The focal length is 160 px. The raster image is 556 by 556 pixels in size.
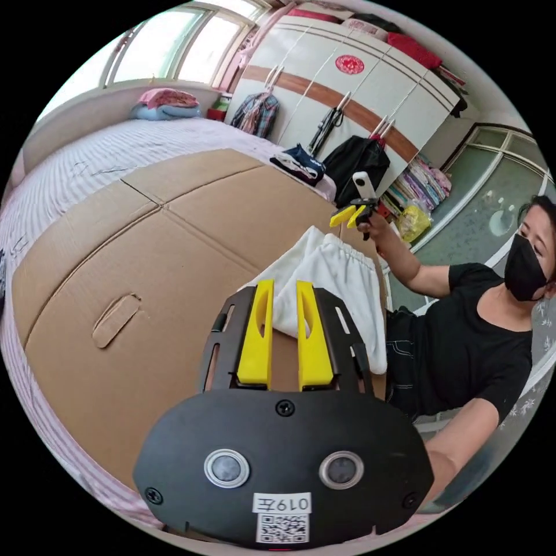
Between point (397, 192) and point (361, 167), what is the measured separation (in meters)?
0.861

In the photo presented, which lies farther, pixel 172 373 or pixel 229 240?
pixel 229 240

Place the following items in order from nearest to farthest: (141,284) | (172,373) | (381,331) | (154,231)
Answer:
(172,373) → (141,284) → (154,231) → (381,331)

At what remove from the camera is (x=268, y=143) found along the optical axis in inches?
59.59

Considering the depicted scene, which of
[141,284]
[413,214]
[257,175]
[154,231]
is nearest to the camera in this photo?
[141,284]

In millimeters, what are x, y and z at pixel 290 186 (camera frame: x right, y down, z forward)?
(63, -579, 891)

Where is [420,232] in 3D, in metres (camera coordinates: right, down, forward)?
(2.425, -0.860, 2.108)

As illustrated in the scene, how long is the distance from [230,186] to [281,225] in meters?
0.304

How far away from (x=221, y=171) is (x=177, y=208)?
0.406 meters

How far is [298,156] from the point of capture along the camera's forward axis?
3.655 feet

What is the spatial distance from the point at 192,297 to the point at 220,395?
32.9 centimetres

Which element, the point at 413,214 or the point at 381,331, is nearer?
the point at 381,331

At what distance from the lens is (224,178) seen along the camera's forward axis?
0.660 metres

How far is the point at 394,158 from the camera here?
1730 millimetres

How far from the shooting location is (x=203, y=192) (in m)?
0.541

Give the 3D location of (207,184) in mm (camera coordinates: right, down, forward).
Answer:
(-308, -416, 581)

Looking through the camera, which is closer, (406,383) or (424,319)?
(406,383)

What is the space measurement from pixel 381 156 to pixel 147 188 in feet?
9.243

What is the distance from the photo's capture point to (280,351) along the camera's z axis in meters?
0.349

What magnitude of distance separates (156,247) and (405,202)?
3454 millimetres

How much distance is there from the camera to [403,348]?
1.742 ft

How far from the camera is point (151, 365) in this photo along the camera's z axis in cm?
22.4

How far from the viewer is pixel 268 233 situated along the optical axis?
1.839 ft
